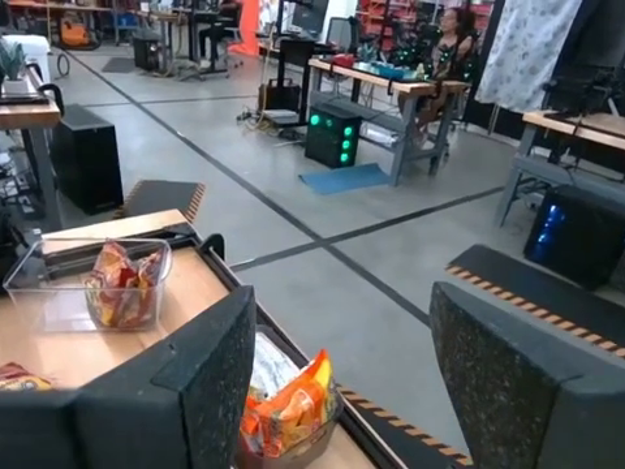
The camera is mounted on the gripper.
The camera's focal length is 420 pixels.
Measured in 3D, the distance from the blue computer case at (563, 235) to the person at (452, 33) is 191 centimetres.
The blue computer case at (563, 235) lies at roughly 253 centimetres from the camera.
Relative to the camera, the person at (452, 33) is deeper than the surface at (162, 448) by 341 centimetres.
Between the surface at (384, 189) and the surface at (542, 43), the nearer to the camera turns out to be the surface at (384, 189).
